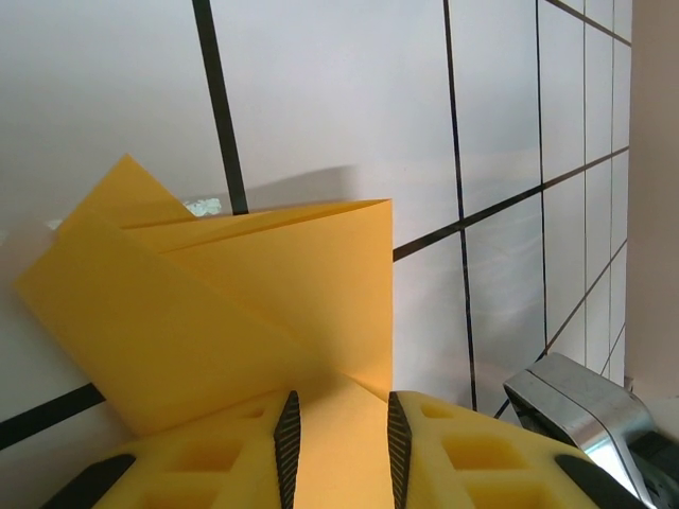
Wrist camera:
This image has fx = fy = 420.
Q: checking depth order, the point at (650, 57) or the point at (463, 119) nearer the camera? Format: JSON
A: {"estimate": "point at (463, 119)"}
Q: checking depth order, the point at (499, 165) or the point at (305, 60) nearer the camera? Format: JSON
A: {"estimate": "point at (305, 60)"}
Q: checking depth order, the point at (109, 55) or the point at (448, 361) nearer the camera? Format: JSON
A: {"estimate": "point at (109, 55)"}
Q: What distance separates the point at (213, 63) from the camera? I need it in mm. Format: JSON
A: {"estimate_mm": 83}
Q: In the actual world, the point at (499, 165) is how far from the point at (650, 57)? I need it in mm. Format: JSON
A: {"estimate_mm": 399}
